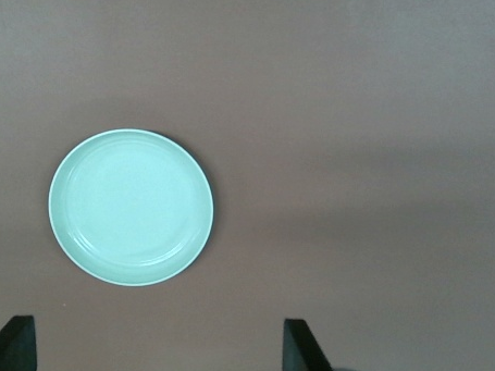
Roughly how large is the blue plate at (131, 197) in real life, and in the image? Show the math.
Actual size ≈ 19.8 cm
Edges: (49, 207), (212, 207)
Size in the image = 212 - 49 = 163 px
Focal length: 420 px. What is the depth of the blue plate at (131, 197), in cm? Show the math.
Depth = focal length * actual size / size in the image = 420 * 19.8 / 163 = 51.0 cm
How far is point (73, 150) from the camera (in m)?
0.49
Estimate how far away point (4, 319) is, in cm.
57.5
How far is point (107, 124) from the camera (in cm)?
50.9
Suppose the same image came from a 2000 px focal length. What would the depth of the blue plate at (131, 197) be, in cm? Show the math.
Depth = focal length * actual size / size in the image = 2000 * 19.8 / 163 = 242.9 cm
